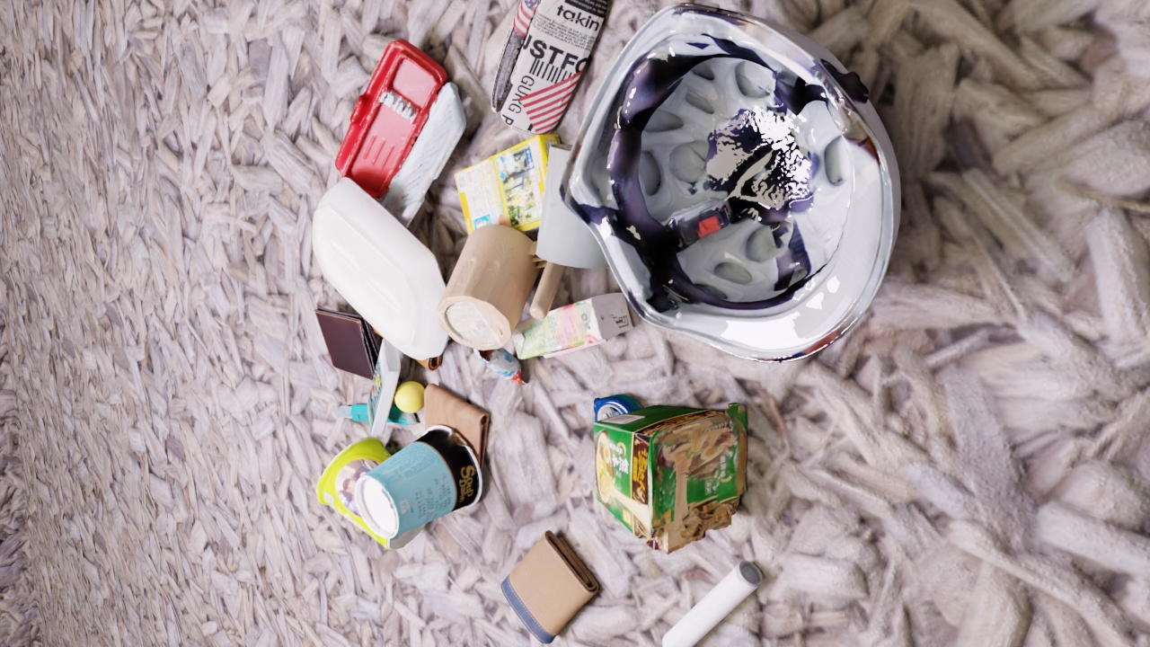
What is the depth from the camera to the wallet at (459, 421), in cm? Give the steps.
Edge pixels: (428, 384), (483, 468)
Actual span parallel to the image plane ~ 12.4 cm
Apparent span = sqrt((483 - 428)**2 + (468 - 384)**2) = 100 px
Focal length ~ 820 px
Distance = focal length * actual span / apparent span = 820 * 12.4 / 100 = 101.7 cm
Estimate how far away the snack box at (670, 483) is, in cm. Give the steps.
Edge pixels: (669, 405), (669, 553)
Actual span parallel to the image plane ~ 13.5 cm
Apparent span = 553 - 405 = 148 px
Distance = focal length * actual span / apparent span = 820 * 13.5 / 148 = 74.8 cm
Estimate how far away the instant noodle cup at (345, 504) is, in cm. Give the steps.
Edge pixels: (351, 444), (398, 548)
Actual span parallel to the image plane ~ 15.0 cm
Apparent span = sqrt((398 - 351)**2 + (548 - 444)**2) = 114 px
Distance = focal length * actual span / apparent span = 820 * 15.0 / 114 = 107.9 cm
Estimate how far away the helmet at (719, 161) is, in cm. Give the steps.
Edge pixels: (592, 99), (883, 279)
Actual span parallel to the image plane ~ 25.6 cm
Apparent span = sqrt((883 - 592)**2 + (279 - 99)**2) = 342 px
Distance = focal length * actual span / apparent span = 820 * 25.6 / 342 = 61.4 cm
